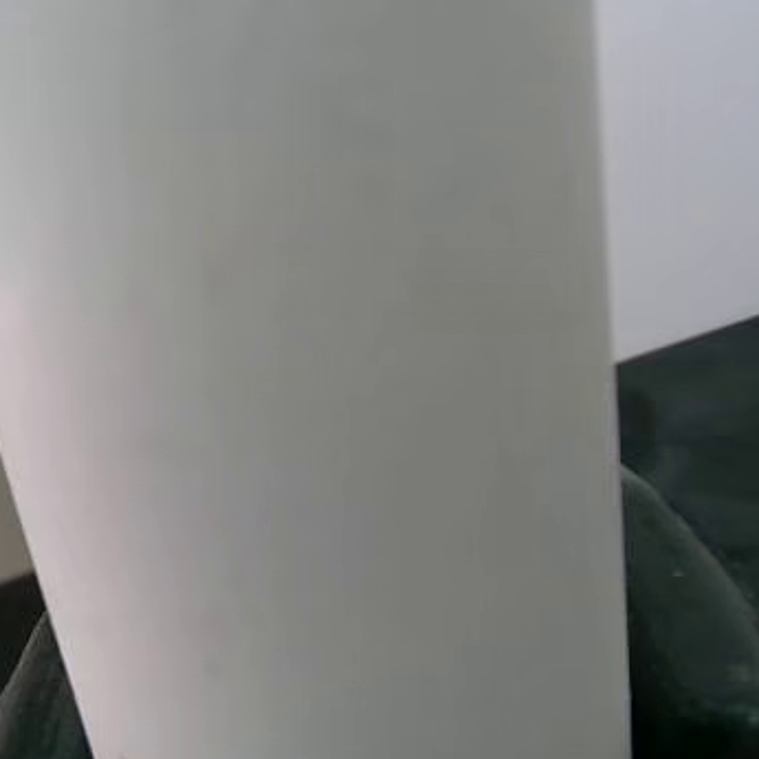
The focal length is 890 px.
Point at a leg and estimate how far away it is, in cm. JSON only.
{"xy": [269, 427], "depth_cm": 5.6}
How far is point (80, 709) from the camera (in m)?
0.063
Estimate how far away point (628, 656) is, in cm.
6.2
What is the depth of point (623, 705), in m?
0.061
